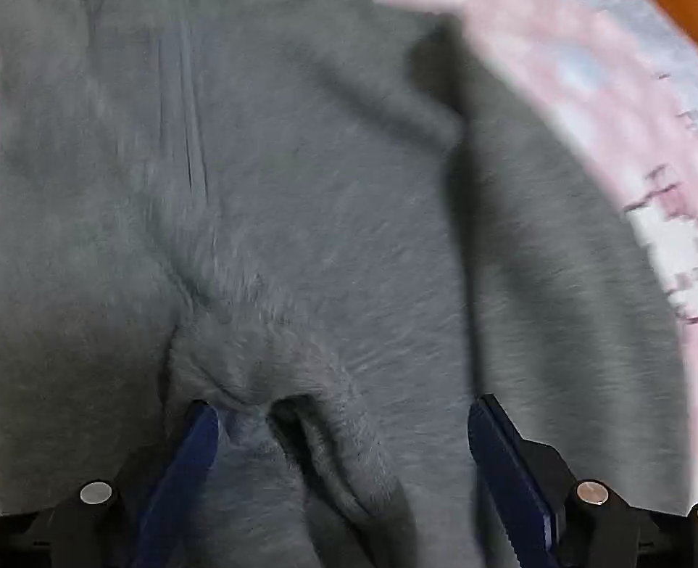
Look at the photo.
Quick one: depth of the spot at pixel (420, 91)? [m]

Roughly 0.210m.

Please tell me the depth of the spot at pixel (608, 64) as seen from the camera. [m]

Estimated at 0.386m.

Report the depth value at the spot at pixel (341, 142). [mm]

The camera is 191mm from the spot at pixel (341, 142).

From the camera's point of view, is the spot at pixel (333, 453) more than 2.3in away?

yes

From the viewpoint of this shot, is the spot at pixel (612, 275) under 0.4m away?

yes

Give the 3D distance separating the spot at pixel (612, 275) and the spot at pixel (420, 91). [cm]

Estimated: 13.0cm.

